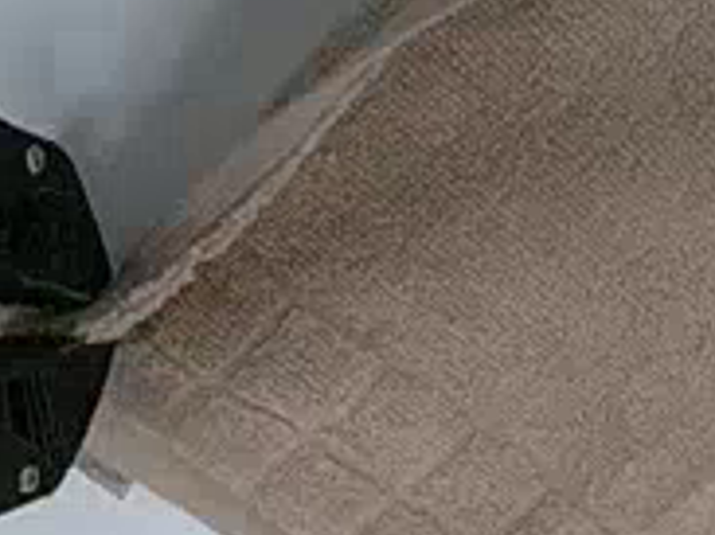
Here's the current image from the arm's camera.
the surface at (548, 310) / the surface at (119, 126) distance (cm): 11.5
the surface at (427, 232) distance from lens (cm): 20.4
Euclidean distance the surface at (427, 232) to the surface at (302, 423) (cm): 5.8
